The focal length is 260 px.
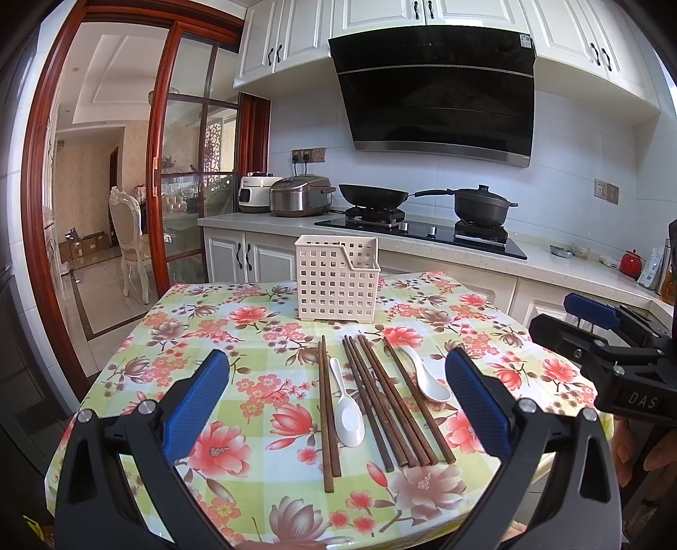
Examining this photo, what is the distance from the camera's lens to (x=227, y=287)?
620 mm

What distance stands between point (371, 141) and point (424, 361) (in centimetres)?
117.5

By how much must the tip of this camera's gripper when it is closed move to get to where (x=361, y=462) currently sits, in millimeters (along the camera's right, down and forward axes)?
(24, 150, 83)

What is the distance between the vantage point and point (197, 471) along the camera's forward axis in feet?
0.584

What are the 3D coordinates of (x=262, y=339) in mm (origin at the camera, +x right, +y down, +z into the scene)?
(-126, 103, 418)

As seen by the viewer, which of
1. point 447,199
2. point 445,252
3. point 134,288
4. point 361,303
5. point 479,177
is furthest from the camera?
point 134,288

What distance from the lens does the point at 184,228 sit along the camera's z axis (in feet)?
4.577

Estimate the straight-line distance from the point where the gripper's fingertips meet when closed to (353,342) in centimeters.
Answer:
29.7

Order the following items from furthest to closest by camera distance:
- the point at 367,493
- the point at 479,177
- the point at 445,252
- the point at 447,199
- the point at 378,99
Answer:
1. the point at 447,199
2. the point at 479,177
3. the point at 378,99
4. the point at 445,252
5. the point at 367,493

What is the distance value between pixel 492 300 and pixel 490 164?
0.766 metres

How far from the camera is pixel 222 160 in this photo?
1530 millimetres

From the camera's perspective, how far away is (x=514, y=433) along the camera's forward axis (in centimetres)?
5.6

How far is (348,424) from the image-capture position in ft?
0.806

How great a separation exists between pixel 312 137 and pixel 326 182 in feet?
1.363

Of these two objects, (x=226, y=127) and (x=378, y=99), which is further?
(x=226, y=127)

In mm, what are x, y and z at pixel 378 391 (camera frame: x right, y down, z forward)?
(53, 145, 309)

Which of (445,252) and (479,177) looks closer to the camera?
(445,252)

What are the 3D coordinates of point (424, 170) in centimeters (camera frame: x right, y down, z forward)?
(45.0, -55.8, 122.2)

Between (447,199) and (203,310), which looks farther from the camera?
(447,199)

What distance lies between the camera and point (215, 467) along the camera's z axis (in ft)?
0.616

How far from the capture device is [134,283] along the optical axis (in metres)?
2.180

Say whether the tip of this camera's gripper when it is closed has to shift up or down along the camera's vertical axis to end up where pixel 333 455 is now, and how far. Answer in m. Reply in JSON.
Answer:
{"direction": "down", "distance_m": 0.144}

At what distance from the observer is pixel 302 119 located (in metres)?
1.471

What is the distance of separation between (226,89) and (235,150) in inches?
18.37

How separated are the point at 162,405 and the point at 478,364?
0.422m

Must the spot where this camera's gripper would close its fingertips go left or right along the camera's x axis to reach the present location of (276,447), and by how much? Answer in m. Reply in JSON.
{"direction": "left", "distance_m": 0.064}

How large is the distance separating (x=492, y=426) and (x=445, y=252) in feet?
2.386
